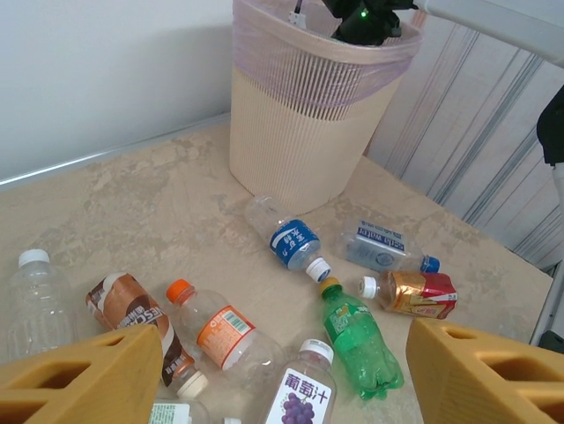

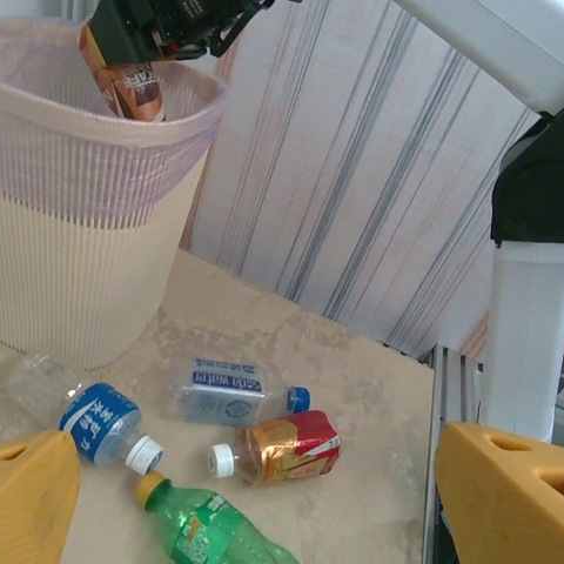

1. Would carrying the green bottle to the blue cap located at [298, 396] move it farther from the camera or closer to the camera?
farther
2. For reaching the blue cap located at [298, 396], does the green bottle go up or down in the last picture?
up
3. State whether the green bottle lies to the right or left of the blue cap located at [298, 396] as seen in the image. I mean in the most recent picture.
left
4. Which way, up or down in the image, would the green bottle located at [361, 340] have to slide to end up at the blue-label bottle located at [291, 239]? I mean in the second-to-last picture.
up
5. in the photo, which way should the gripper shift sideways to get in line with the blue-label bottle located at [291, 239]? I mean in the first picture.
right
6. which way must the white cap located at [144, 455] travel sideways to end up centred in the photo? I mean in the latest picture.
right
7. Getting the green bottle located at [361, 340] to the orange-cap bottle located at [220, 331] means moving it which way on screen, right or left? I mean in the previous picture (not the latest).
left
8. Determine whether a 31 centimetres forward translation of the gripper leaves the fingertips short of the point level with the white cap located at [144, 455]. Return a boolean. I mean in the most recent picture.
false
